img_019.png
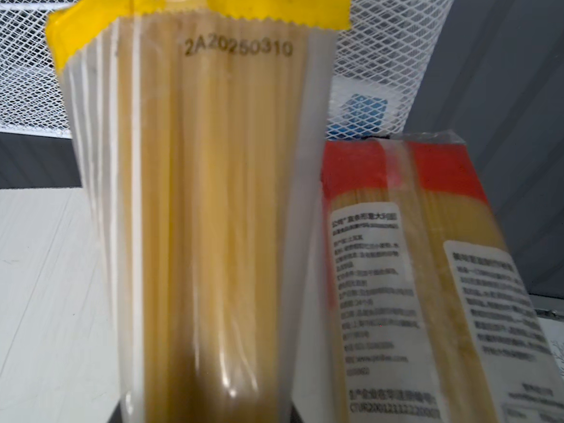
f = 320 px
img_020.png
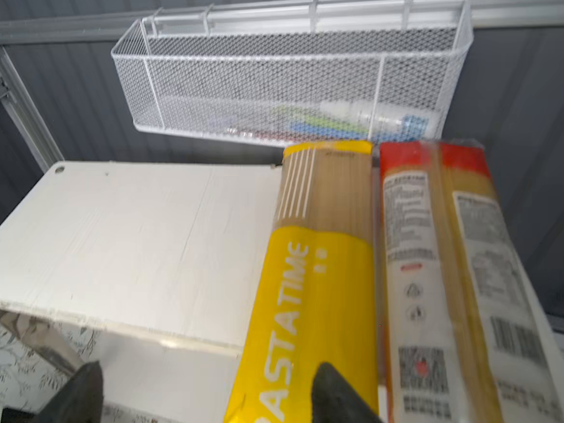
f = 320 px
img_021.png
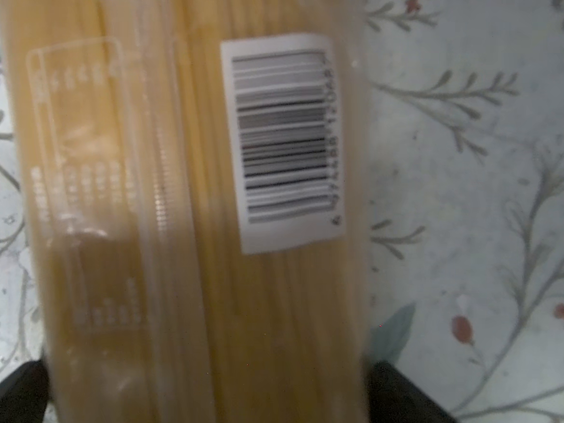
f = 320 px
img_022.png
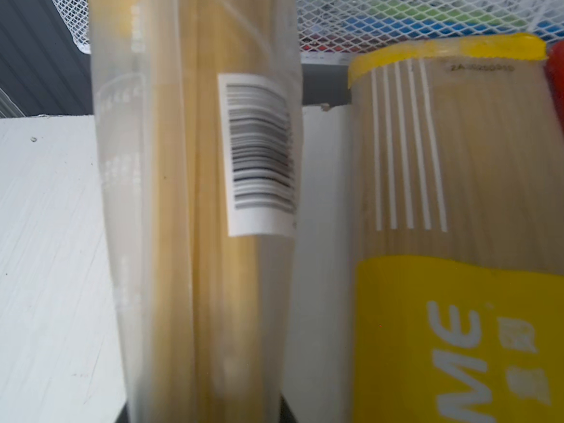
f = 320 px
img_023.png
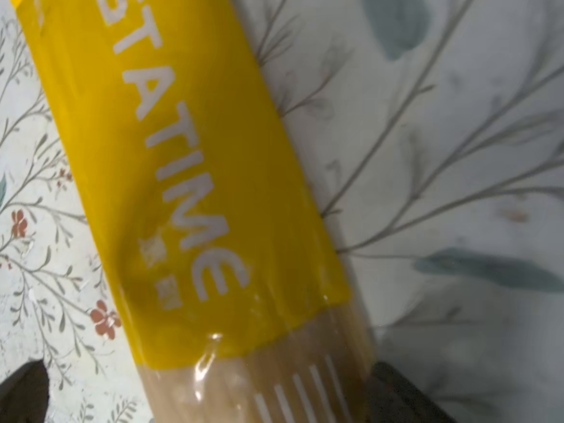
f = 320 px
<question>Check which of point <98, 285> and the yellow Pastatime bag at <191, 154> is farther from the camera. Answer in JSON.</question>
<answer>{"answer": "point <98, 285>"}</answer>
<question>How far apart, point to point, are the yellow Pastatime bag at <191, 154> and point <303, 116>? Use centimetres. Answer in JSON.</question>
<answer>{"answer_cm": 4}</answer>
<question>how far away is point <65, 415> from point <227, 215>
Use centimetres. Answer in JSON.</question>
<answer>{"answer_cm": 16}</answer>
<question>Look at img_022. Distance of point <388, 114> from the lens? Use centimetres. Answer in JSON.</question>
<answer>{"answer_cm": 17}</answer>
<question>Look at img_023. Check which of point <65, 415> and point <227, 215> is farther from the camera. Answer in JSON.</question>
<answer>{"answer": "point <65, 415>"}</answer>
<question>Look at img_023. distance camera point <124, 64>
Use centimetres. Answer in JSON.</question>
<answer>{"answer_cm": 9}</answer>
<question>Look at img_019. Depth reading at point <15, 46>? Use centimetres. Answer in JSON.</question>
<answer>{"answer_cm": 19}</answer>
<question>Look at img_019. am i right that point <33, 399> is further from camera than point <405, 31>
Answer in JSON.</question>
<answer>{"answer": false}</answer>
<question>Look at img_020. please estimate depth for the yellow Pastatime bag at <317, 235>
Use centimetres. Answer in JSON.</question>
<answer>{"answer_cm": 27}</answer>
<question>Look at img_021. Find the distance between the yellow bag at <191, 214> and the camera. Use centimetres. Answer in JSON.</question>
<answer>{"answer_cm": 6}</answer>
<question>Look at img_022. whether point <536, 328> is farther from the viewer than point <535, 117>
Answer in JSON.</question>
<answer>{"answer": false}</answer>
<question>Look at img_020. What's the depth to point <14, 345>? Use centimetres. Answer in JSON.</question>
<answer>{"answer_cm": 57}</answer>
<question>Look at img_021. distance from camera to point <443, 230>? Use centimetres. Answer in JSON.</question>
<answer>{"answer_cm": 10}</answer>
